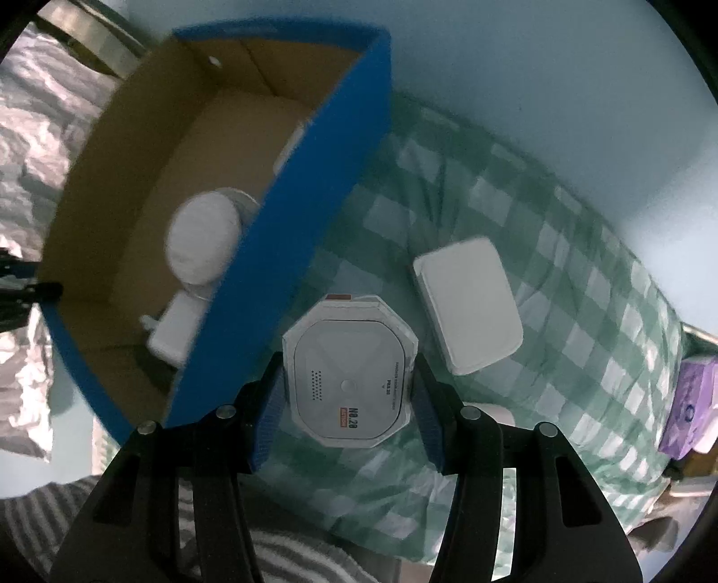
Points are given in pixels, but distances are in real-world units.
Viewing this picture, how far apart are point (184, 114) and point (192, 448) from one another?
323mm

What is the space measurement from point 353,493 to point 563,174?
342mm

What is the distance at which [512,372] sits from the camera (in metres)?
0.188

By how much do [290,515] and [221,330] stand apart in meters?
0.208

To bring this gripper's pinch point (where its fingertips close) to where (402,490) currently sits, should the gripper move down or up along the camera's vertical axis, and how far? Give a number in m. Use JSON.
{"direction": "down", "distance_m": 0.136}

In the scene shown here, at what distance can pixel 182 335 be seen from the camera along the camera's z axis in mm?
151

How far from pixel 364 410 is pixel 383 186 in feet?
0.561

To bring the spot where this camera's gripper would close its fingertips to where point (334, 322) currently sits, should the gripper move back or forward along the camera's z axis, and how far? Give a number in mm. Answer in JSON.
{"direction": "back", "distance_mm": 22}

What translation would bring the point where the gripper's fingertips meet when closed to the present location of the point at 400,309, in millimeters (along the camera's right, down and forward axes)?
(37, -24, 74)

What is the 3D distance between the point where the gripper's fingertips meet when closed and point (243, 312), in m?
0.063

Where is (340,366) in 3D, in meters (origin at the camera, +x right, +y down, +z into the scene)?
(-0.003, 0.029, 0.106)

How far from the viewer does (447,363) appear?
0.573 feet

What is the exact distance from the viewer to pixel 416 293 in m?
0.202

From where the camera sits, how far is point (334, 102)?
0.107 meters

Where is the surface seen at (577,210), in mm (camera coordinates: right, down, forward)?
(214, -76, 184)

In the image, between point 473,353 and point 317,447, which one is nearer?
point 473,353

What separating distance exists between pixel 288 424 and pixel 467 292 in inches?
6.85

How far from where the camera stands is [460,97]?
178 millimetres

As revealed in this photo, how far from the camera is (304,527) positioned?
188 mm

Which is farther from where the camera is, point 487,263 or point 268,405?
point 487,263

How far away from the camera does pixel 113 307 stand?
23.8cm

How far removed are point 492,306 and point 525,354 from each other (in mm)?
64

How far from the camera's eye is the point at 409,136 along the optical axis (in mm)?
208

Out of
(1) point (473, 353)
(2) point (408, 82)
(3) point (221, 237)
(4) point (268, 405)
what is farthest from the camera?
(2) point (408, 82)

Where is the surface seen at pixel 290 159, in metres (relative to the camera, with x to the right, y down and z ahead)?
(-0.024, -0.055, 0.105)

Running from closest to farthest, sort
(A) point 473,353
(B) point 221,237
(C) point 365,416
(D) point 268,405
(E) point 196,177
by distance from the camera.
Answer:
(D) point 268,405
(C) point 365,416
(B) point 221,237
(A) point 473,353
(E) point 196,177

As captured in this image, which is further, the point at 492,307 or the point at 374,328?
the point at 492,307
